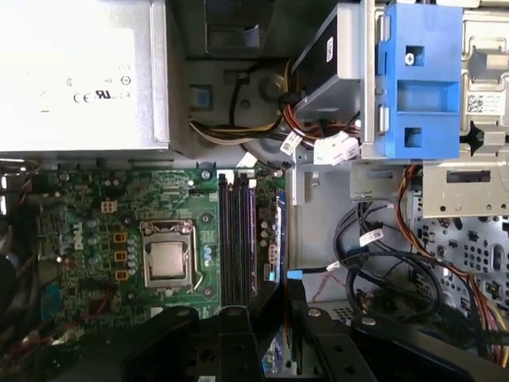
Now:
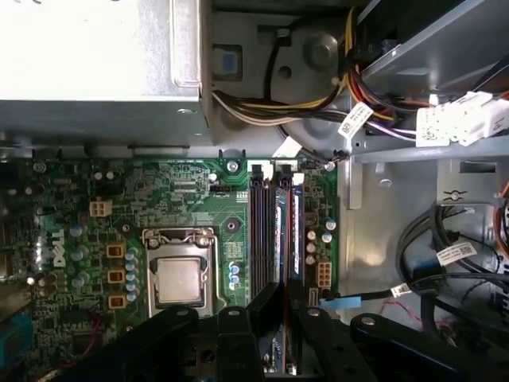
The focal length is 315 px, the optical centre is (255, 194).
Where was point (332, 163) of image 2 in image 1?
[280, 171]
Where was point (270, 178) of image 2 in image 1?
[232, 183]
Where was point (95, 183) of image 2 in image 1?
[105, 188]
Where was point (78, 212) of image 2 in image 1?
[92, 210]
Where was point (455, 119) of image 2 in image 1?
[328, 149]
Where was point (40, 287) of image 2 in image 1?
[65, 264]
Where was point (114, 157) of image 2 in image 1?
[118, 168]
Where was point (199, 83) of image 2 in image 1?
[168, 140]
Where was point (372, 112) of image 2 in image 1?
[304, 135]
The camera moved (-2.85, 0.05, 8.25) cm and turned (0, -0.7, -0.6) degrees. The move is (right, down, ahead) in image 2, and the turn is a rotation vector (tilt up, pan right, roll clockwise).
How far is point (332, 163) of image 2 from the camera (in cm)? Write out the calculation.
Same point in image 1: (280, 171)
Lens distortion: small
Corrected for the turn = (280, 171) rotated by (0, 0.7, 0.6) degrees = (284, 171)
Parallax in x = 284 - 332 = -48 px
Pixels from centre = 284 - 255 = 29 px
Depth = (focal length · move right - pixels from centre · move ahead) / parallax = (315 · (-2.85) - 29 · 8.25) / (-48) = (-897.75 - 239.25) / (-48) = -1137 / (-48) = 23.7 cm
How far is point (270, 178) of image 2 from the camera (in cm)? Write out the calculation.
Same point in image 1: (232, 183)
Lens distortion: small
Corrected for the turn = (232, 183) rotated by (0, 0.7, 0.6) degrees = (236, 183)
Parallax in x = 236 - 270 = -34 px
Pixels from centre = 236 - 255 = -19 px
Depth = (focal length · move right - pixels from centre · move ahead) / parallax = (315 · (-2.85) - (-19) · 8.25) / (-34) = (-897.75 - (-156.75)) / (-34) = -741 / (-34) = 21.8 cm
